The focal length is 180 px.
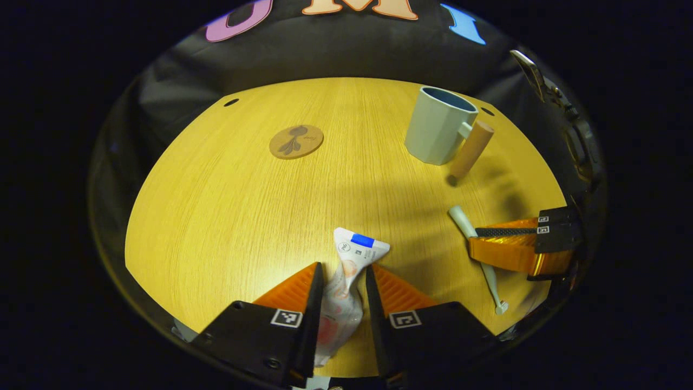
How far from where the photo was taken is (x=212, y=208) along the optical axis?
0.180 m

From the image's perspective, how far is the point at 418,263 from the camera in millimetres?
153

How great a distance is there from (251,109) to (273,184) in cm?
30.1

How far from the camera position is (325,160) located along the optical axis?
22.6cm

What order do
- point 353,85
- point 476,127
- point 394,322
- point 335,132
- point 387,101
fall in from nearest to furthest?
point 394,322
point 476,127
point 335,132
point 387,101
point 353,85

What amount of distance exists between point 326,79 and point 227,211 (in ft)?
1.790

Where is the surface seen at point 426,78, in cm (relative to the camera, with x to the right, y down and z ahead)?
(28.6, -49.3, 43.3)

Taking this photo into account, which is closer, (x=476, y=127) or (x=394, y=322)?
(x=394, y=322)

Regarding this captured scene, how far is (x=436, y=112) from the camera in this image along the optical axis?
0.161 metres

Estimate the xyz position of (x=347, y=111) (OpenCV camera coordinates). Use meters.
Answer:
(0.000, -0.196, 0.308)

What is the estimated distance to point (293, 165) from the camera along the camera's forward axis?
0.722ft

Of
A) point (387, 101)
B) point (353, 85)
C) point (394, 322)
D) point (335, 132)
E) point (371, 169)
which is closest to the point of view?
point (394, 322)

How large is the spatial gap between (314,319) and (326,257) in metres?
0.084

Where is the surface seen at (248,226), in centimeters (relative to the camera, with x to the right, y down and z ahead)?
(-11.1, 3.6, 17.1)

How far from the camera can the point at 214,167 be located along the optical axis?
0.220 meters

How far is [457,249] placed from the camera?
0.160 meters

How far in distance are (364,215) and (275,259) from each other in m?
0.106

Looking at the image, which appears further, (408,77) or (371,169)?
(408,77)

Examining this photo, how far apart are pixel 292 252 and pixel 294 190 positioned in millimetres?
82

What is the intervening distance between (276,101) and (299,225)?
372mm

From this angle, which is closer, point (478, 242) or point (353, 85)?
point (478, 242)

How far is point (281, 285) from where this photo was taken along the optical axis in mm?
102

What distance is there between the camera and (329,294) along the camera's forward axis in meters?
0.127
